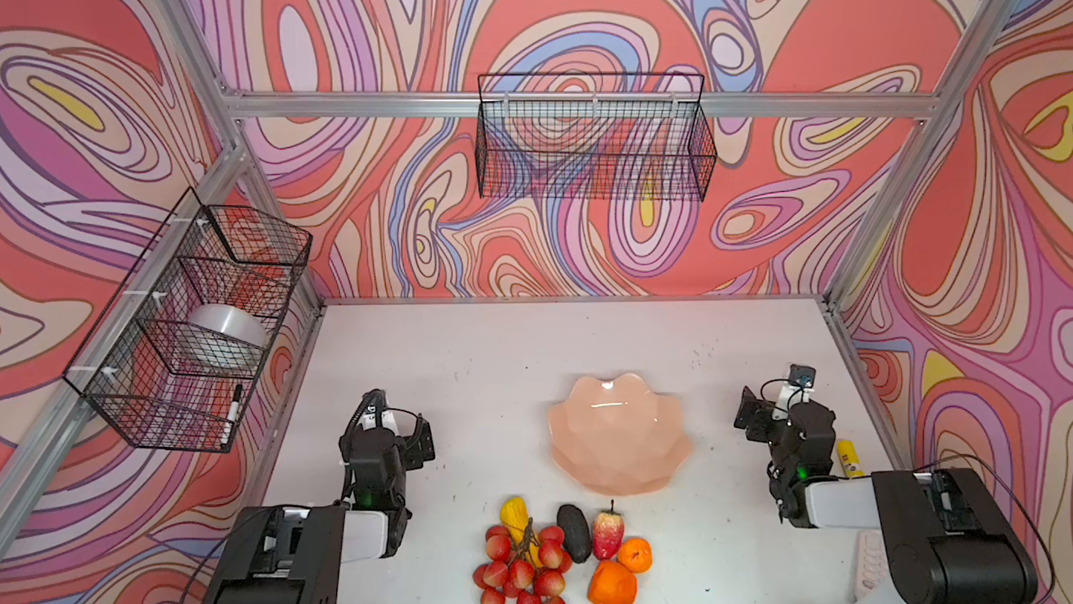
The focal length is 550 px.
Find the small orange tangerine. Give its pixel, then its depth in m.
(635, 553), 0.832 m
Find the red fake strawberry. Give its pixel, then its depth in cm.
(608, 527), 85.3 cm
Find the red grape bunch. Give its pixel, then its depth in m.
(511, 570), 0.791 m
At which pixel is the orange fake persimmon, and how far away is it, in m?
(613, 584), 0.783 m
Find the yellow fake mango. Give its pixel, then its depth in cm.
(514, 512), 87.1 cm
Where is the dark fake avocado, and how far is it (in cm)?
(578, 538), 84.5 cm
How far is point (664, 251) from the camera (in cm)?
119.7
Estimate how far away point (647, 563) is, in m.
0.84
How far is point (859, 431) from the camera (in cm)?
103.2
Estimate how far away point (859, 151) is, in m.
1.02
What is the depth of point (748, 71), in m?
0.91
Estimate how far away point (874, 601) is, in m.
0.58
